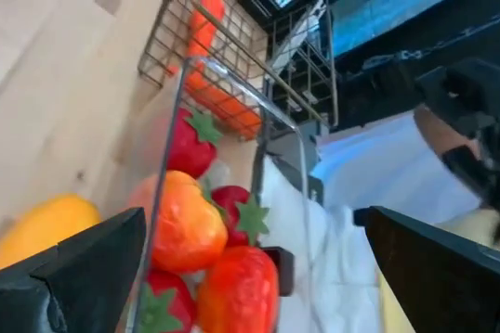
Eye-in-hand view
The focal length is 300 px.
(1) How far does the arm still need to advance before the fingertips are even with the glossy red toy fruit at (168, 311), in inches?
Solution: That'd be 2.1 inches.
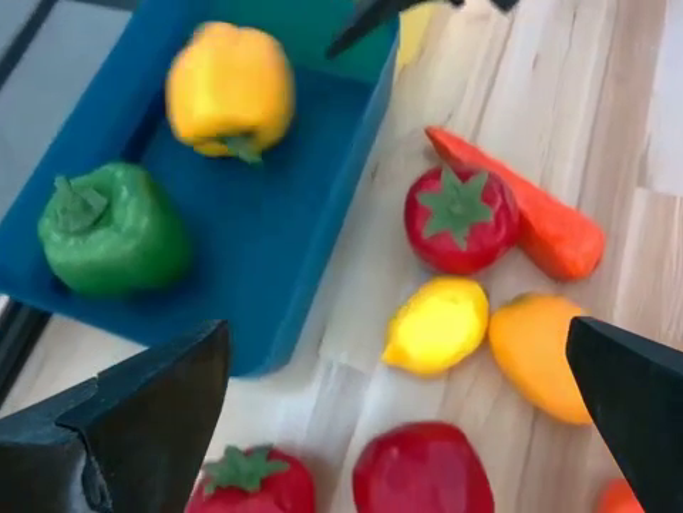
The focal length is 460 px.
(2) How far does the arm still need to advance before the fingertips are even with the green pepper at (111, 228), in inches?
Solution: That'd be 5.7 inches.
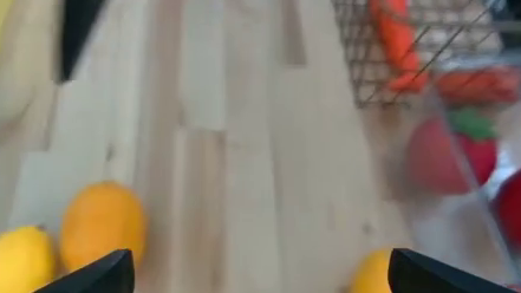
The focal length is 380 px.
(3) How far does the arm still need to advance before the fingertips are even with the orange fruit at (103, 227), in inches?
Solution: That'd be 5.5 inches.
